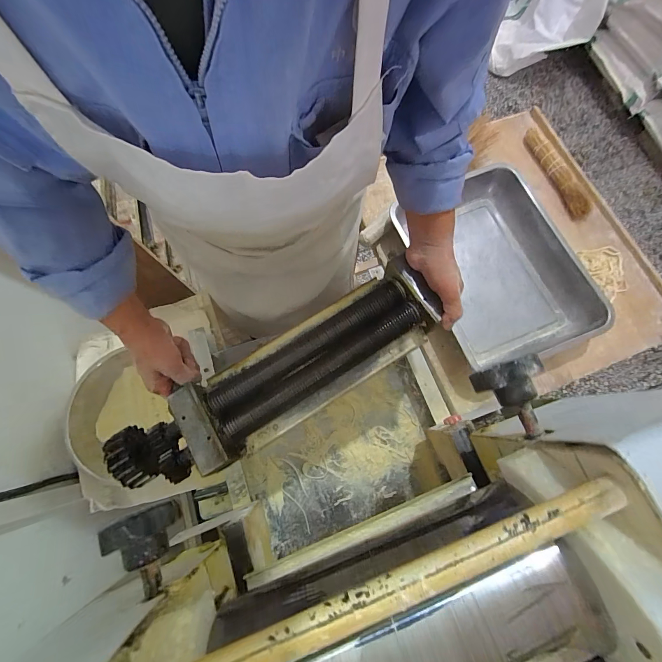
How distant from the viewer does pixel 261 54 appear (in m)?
0.163

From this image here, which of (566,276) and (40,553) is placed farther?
(566,276)

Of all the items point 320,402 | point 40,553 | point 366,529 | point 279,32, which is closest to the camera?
point 279,32

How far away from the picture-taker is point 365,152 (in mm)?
254

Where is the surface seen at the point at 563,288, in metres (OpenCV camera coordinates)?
(0.459, -0.083, 0.621)

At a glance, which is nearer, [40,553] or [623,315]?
[40,553]

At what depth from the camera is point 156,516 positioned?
25.8 centimetres

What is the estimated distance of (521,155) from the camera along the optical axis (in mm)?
752

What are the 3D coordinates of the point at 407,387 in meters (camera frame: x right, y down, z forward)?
(0.160, 0.119, 0.660)

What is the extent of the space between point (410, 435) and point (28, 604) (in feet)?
2.142

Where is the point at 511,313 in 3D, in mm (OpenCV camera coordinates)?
(361, -35, 628)

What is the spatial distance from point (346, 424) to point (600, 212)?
72.7 centimetres

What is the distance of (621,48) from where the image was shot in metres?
1.376

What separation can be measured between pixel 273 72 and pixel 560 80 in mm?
2174

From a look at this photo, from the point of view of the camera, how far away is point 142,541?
24.8cm

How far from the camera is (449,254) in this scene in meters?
0.397

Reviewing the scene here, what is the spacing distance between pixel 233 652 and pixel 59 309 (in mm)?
796

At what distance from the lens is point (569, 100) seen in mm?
1591

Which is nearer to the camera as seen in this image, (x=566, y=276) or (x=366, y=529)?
(x=366, y=529)

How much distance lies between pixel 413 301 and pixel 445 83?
24.3 centimetres

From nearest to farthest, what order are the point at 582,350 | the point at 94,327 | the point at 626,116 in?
1. the point at 582,350
2. the point at 94,327
3. the point at 626,116

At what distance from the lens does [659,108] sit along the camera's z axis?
134.3 centimetres

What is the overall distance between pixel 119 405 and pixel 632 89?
232.7cm
